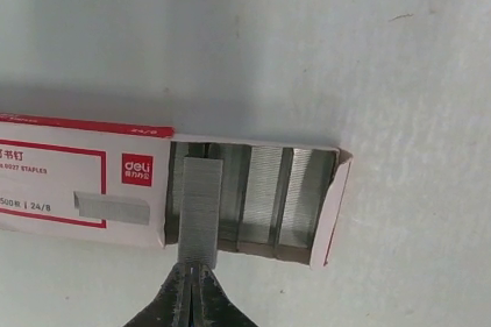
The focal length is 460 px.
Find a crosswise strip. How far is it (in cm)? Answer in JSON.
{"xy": [199, 210], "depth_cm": 14.2}
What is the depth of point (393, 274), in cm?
15.7
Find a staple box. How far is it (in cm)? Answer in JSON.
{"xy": [70, 177], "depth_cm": 14.9}
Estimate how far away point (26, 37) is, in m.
0.143
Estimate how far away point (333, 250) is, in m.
0.157
